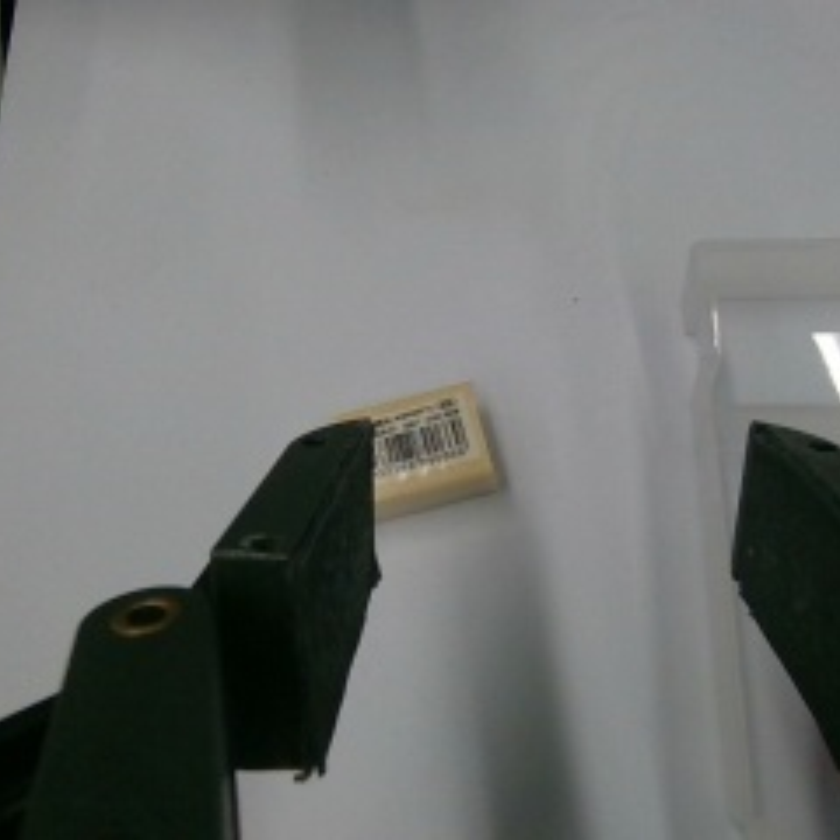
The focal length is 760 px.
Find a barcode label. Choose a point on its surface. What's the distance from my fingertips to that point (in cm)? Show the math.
Where the fingertips would meet: at (542, 464), depth ≈ 11.2 cm
Barcode label: at (432, 449), depth ≈ 16.2 cm
Ahead = object depth − fingertip depth = 16.2 − 11.2 = 5.0 cm
Right of the fingertips ≈ -1.9 cm
Down from the fingertips ≈ 0.0 cm
Distance = √(ahead² + right² + down²) = √(5.0² + (-1.9)² + 0.0²) = 5.3 cm
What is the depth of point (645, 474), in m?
0.169
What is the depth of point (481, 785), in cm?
14.3
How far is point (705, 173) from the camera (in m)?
0.206
